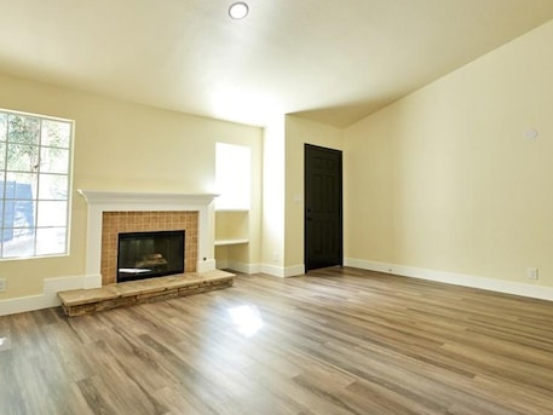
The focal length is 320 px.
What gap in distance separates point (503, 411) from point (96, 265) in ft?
12.4

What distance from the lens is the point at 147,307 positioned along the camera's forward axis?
11.3ft

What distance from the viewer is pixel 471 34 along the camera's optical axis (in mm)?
3916

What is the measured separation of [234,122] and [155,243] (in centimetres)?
227

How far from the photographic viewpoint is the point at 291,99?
459 cm

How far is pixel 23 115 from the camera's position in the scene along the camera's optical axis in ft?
10.4

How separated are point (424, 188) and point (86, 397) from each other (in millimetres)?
4986

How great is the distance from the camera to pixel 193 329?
2854mm

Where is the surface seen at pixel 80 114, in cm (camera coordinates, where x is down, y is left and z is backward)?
(-109, 229, -350)

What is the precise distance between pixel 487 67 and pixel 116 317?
554 cm

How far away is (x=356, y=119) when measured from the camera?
19.4 feet

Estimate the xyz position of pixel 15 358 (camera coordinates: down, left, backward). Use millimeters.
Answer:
(1085, 1884, -2212)

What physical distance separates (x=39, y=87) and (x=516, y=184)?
584 cm

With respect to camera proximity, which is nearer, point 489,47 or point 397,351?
point 397,351

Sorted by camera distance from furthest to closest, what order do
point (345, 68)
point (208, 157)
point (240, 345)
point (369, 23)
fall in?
point (208, 157) → point (345, 68) → point (369, 23) → point (240, 345)

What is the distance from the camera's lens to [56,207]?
342cm

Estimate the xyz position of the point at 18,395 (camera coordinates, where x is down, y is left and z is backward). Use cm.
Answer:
(109, 150, -180)

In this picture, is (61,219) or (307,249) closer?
(61,219)

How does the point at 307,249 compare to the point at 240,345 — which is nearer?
the point at 240,345

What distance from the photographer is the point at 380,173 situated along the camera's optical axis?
225 inches

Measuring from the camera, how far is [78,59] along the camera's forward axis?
2.95 metres

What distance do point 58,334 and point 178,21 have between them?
9.62 feet

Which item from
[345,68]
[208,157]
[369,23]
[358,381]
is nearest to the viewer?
[358,381]
